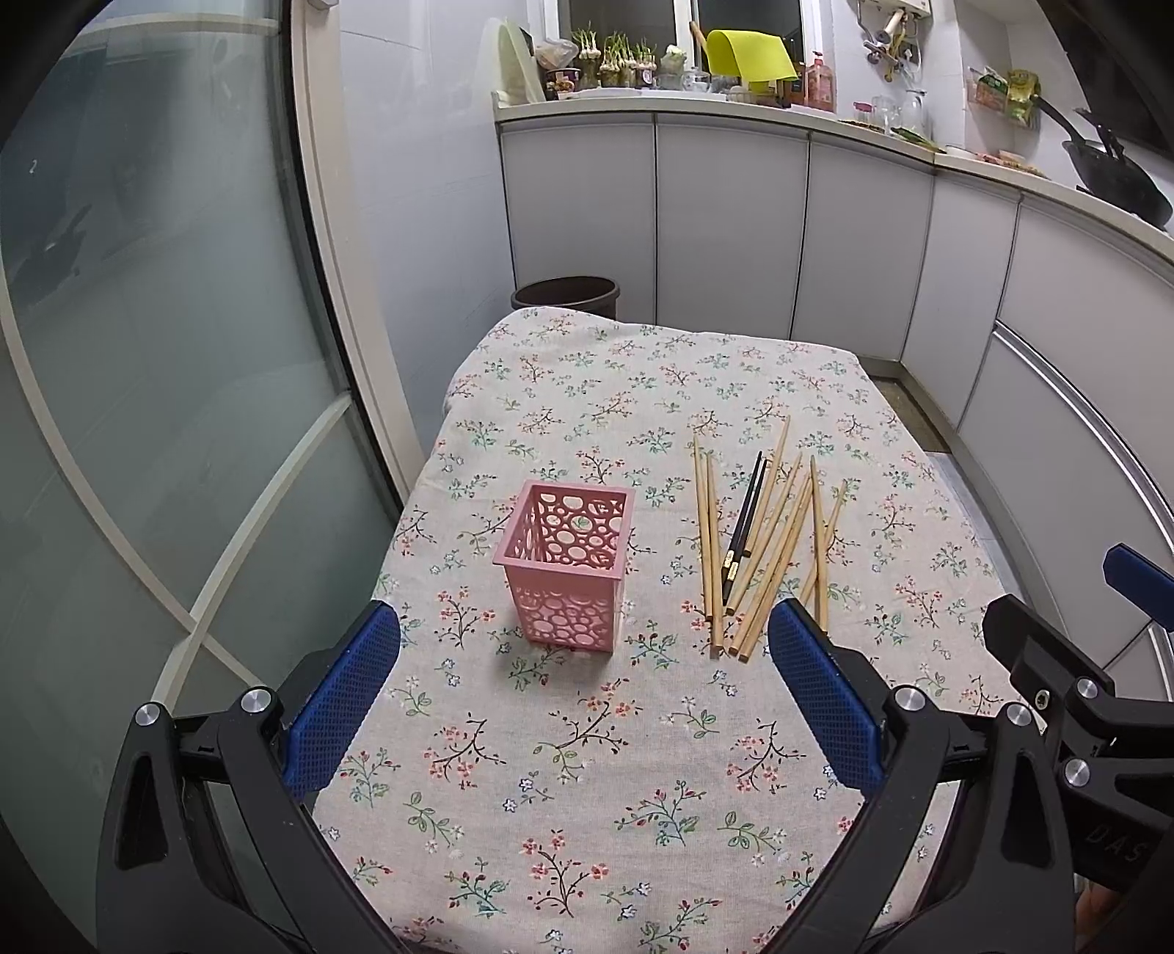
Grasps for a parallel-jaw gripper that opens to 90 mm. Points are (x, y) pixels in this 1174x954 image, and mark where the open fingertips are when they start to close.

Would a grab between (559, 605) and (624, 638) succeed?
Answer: No

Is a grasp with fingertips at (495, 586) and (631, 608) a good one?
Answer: Yes

